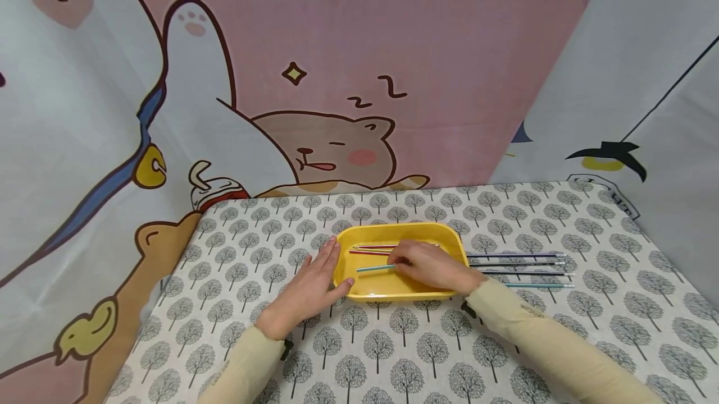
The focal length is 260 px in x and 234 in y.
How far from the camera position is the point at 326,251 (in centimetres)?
50.3

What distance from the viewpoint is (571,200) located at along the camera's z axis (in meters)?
0.62

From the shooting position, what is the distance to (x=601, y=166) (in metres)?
0.61

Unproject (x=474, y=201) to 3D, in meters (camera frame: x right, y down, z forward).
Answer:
(0.299, -0.005, 0.646)

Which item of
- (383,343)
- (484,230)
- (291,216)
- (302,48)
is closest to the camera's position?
(302,48)

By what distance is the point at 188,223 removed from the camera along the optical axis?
637 mm

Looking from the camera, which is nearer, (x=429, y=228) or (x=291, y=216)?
(x=429, y=228)

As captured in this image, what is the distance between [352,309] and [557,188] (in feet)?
1.92

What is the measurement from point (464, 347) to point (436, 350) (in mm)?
45

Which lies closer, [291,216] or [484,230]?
[484,230]

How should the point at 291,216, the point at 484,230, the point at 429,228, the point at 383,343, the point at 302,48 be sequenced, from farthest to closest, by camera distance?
the point at 291,216, the point at 484,230, the point at 429,228, the point at 383,343, the point at 302,48

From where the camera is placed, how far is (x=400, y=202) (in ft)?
2.19

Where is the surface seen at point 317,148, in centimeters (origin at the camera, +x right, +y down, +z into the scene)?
(-7.6, -13.5, 58.0)

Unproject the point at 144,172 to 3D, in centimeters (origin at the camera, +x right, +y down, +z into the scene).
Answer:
(-37.7, -6.3, 48.0)

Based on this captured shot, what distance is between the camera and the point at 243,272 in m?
0.58

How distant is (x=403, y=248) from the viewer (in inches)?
18.39

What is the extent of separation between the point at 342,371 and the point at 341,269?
19.2 cm

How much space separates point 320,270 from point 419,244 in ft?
0.58

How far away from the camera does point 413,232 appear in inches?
21.57

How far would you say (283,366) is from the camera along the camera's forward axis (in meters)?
0.44

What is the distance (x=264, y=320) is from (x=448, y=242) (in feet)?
1.21

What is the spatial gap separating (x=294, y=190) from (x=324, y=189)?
3.21 inches

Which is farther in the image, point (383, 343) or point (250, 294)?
point (250, 294)
